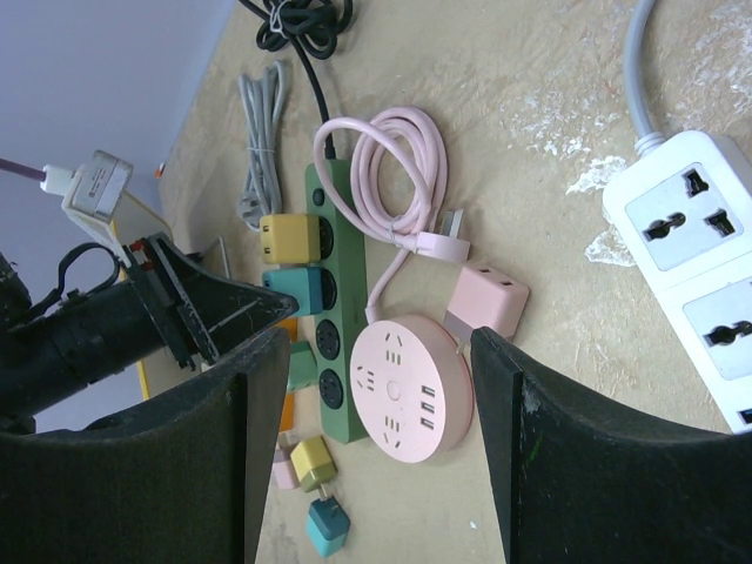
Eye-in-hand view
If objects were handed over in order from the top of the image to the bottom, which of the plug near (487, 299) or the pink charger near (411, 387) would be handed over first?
the plug
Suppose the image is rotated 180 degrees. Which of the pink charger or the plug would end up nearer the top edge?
the pink charger
